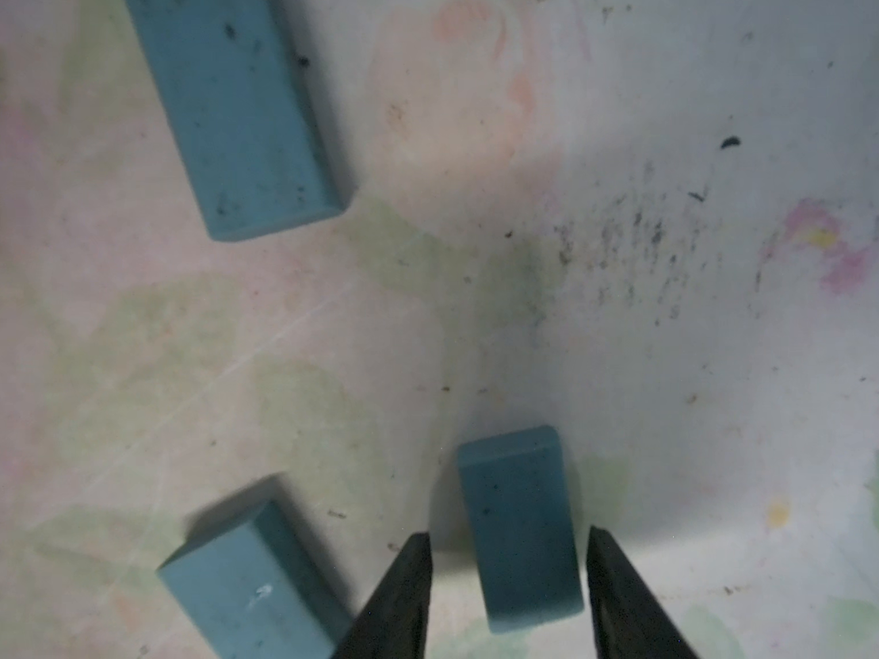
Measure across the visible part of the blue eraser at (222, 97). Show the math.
Real size ≈ 2.6 cm
Edges: (167, 118), (299, 70)
Size in the image = √((299 - 167)² + (118 - 70)²) = 140 px
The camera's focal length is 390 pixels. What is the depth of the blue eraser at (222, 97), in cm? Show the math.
Depth = focal length · real size / size in the image = 390 · 2.6 / 140 = 7.2 cm
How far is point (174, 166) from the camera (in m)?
0.08
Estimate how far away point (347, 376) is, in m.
0.09
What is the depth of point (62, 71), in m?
0.08
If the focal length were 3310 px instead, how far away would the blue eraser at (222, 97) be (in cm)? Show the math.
Depth = focal length · real size / size in the image = 3310 · 2.6 / 140 = 61.5 cm
